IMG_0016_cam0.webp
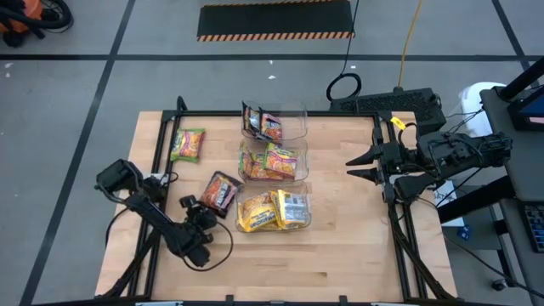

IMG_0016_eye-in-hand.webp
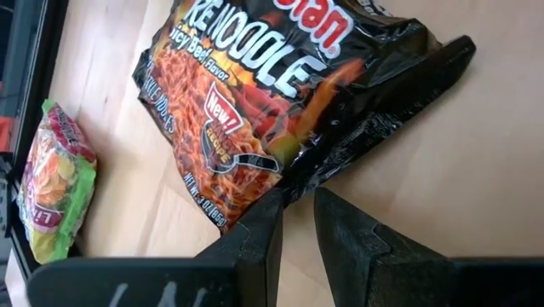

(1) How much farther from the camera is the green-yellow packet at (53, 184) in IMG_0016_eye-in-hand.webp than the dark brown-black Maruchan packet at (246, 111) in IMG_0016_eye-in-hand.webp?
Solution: Approximately 123mm.
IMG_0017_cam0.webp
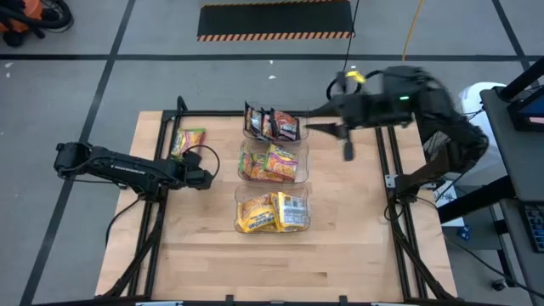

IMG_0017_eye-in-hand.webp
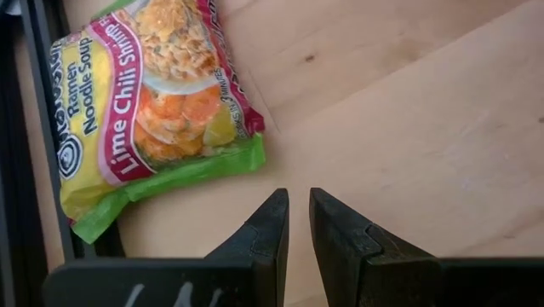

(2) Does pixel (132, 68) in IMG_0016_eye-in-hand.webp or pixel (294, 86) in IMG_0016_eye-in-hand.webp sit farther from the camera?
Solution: Pixel (132, 68) in IMG_0016_eye-in-hand.webp.
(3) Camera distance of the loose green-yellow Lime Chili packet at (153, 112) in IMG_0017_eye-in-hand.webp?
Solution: Approximately 131mm.
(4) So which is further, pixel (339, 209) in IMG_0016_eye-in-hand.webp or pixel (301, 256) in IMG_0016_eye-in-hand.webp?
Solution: Pixel (301, 256) in IMG_0016_eye-in-hand.webp.
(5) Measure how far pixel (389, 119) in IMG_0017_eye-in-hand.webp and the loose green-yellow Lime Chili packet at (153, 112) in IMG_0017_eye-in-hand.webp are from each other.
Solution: Approximately 118mm.
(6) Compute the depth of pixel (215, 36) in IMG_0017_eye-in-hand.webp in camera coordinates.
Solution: Approximately 156mm.
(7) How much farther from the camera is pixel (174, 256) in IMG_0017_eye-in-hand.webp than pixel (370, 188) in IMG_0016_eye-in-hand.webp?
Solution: 40mm.
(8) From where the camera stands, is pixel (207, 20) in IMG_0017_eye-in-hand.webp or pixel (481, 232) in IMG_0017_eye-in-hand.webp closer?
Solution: Pixel (481, 232) in IMG_0017_eye-in-hand.webp.
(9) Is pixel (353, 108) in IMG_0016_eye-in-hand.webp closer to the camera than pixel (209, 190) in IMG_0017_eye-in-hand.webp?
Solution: Yes.
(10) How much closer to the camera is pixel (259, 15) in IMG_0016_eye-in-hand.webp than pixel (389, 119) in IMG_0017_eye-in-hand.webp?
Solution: 31mm.
